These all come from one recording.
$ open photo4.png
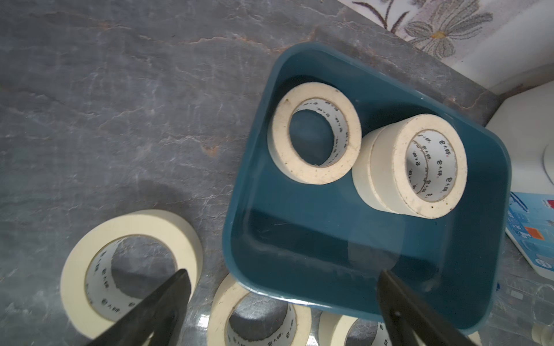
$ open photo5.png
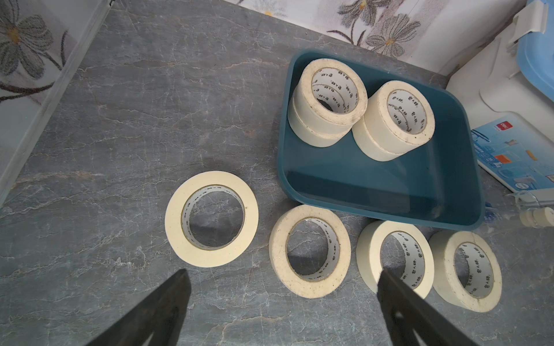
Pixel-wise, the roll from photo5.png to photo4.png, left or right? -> right
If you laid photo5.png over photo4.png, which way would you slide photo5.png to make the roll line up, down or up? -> up
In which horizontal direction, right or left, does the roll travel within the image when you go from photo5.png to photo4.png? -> right
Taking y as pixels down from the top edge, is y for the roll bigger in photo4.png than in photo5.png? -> no
